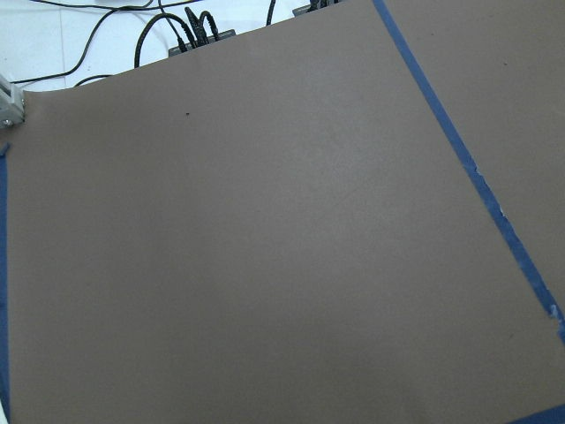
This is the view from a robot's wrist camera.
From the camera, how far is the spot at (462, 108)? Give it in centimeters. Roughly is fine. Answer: The spot at (462, 108) sits about 36 cm away.
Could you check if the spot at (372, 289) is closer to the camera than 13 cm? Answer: Nope
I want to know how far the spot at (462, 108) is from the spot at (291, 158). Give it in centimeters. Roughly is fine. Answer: About 16 cm, straight-line.
